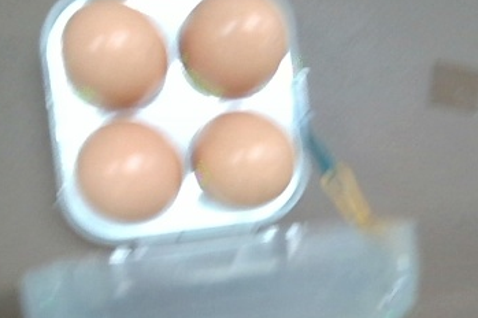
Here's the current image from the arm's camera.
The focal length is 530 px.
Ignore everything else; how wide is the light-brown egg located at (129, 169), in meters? I'd estimate 0.040 m.
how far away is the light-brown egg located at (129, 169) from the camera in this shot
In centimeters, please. The light-brown egg located at (129, 169) sits about 19.2 cm away.
